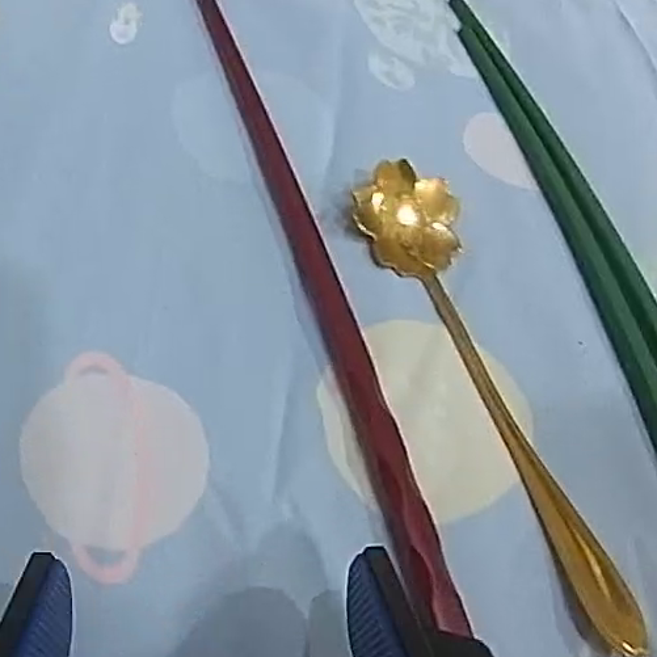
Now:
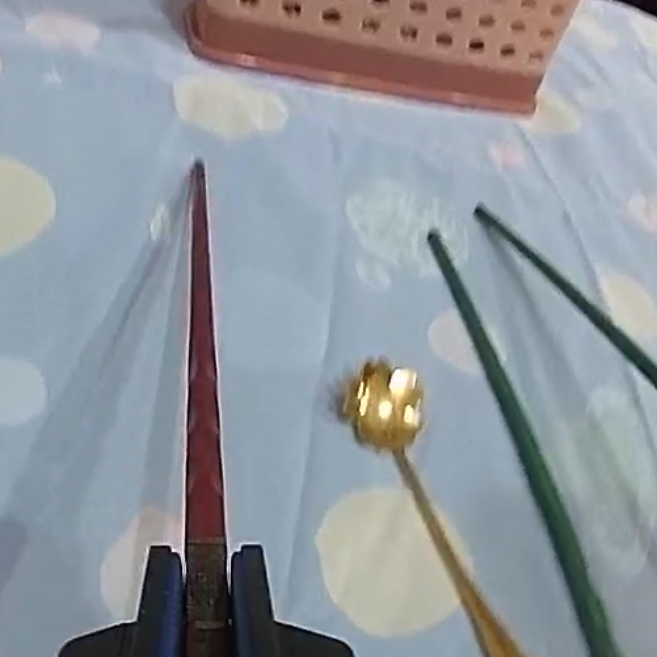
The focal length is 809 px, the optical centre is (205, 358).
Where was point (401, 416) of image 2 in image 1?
[430, 227]
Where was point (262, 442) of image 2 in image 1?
[246, 266]
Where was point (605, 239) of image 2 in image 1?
out of view
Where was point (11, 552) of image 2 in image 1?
out of view
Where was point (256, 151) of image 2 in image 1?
out of view
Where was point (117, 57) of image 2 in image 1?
out of view
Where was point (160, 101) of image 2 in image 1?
out of view
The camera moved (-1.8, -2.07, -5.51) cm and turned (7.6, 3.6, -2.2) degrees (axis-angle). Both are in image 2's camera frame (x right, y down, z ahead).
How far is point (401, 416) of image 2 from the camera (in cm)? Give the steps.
Match in image 1: (430, 227)
Lens distortion: too large to triangulate
Depth ≈ 23.4 cm
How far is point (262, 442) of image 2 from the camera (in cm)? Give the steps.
Match in image 1: (246, 266)
Lens distortion: small
Corrected for the turn = (246, 266) rotated by (-7.6, -3.6, 2.2) degrees = (196, 374)
Parallax in y = 374 − 442 = -68 px
Pixels from centre = 374 − 358 = 16 px
Depth = (focal length × move down − pixels from centre × move ahead) / parallax = (809 × (-2.07) − 16 × (-5.51)) / (-68) = (-1674.63 − (-88.16)) / (-68) = -1586.47 / (-68) = 23.3 cm
